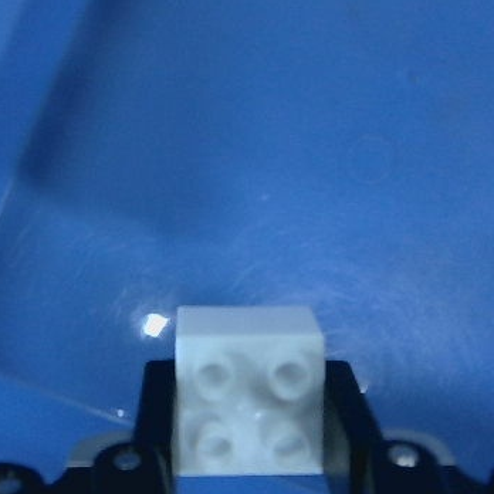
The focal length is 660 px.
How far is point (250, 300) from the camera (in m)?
0.225
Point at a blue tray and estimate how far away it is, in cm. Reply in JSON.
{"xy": [322, 63], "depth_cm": 21.7}
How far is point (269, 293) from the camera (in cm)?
22.5
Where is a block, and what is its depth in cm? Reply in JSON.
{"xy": [250, 362], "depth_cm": 14.6}
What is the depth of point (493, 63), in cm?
21.9
